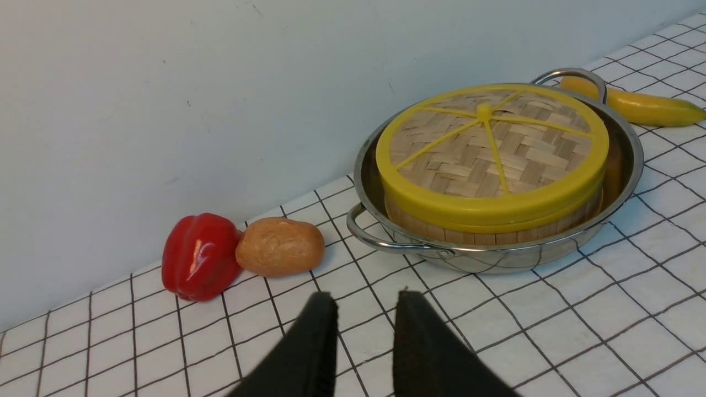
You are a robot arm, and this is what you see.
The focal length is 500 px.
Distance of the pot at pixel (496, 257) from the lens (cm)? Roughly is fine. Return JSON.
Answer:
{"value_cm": 43}
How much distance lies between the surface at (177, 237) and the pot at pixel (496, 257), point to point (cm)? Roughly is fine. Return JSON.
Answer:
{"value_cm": 32}
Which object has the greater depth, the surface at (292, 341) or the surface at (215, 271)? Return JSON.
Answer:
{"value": "surface at (215, 271)"}
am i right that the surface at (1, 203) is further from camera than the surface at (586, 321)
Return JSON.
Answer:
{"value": true}
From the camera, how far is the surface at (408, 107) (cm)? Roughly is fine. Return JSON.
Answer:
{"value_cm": 58}
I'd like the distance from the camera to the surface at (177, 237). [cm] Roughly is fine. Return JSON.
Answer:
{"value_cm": 51}
